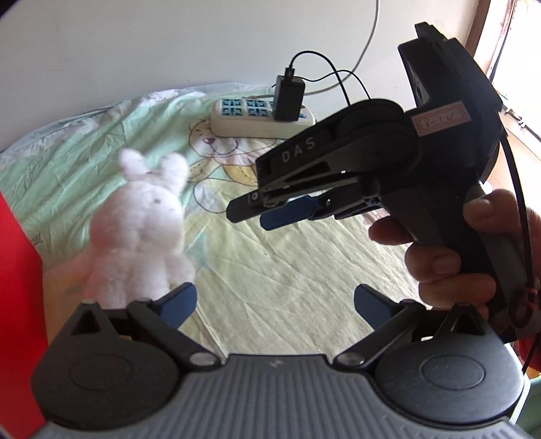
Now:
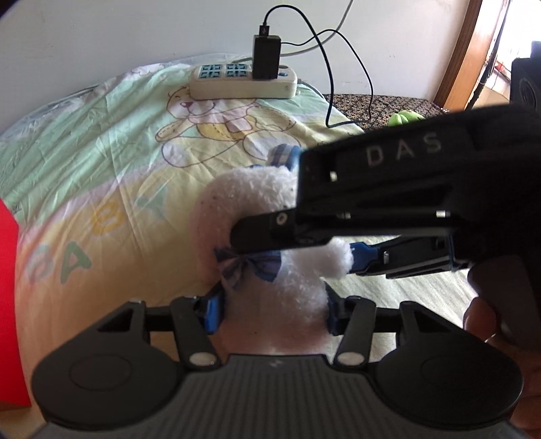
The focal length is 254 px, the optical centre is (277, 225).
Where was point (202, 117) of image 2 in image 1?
[227, 157]
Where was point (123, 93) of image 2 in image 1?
[140, 119]
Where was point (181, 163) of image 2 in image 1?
[214, 208]
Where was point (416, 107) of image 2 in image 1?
hidden
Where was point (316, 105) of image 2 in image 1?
hidden
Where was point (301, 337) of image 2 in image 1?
hidden
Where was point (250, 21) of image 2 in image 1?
[264, 52]
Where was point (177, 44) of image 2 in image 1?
[193, 71]
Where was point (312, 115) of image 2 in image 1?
hidden
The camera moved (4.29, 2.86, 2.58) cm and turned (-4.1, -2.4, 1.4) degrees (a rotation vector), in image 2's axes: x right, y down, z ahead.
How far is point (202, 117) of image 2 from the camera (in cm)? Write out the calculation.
In image 1: (227, 157)
Lens distortion: too large to triangulate
Depth ≈ 30.6 cm
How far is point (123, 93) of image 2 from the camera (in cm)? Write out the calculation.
In image 1: (140, 119)
Lens distortion: too large to triangulate
Depth ≈ 34.7 cm
